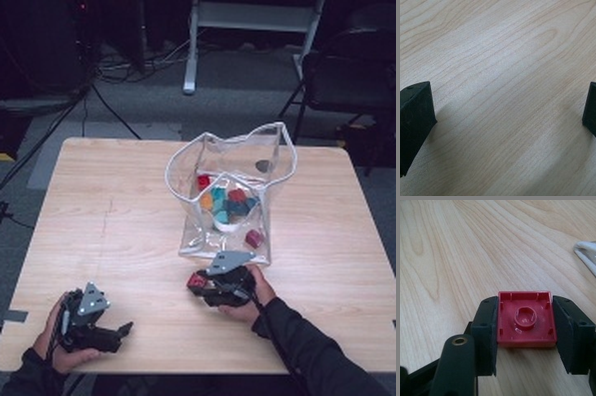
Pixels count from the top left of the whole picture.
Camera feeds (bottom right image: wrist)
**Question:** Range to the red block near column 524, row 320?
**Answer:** ~9.2 cm

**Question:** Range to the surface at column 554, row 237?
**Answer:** ~15.3 cm

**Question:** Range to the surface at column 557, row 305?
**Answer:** ~8.6 cm

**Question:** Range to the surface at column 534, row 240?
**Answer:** ~15.2 cm

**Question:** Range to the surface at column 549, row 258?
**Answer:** ~14.0 cm

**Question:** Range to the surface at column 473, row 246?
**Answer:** ~15.1 cm

